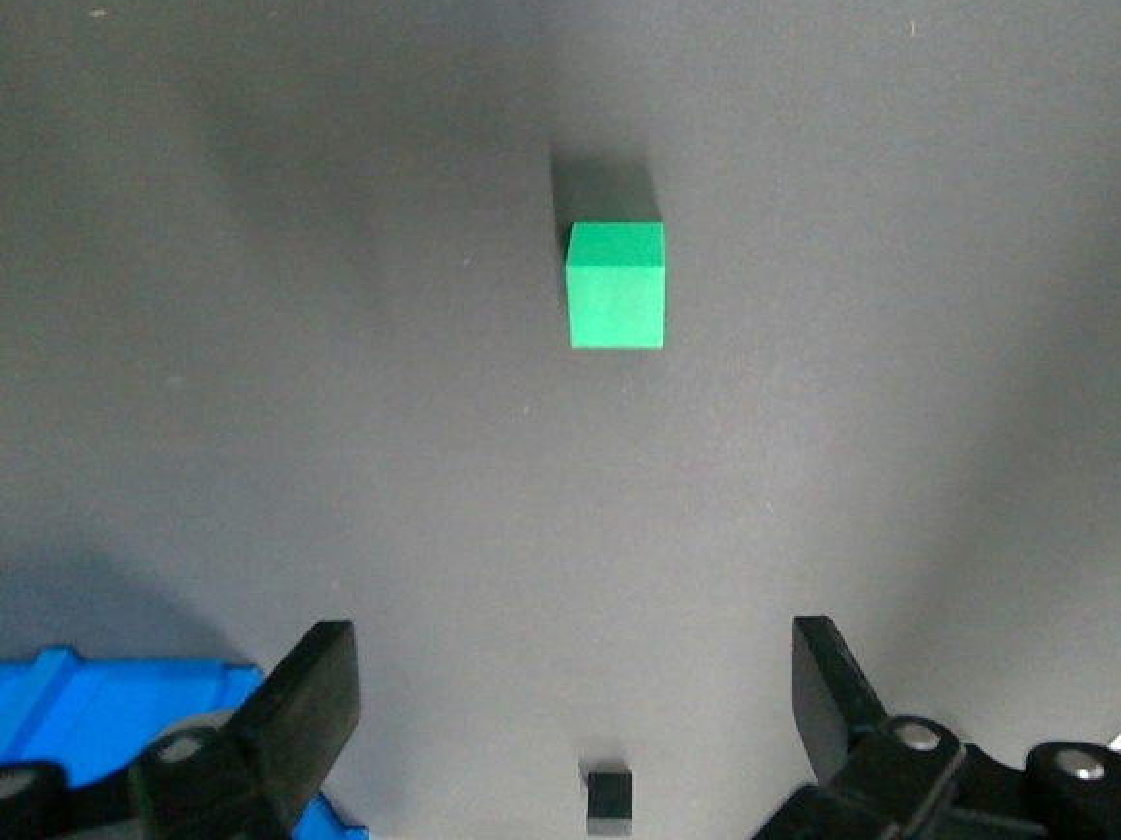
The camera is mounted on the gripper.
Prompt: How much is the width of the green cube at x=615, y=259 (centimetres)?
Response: 3.4 cm

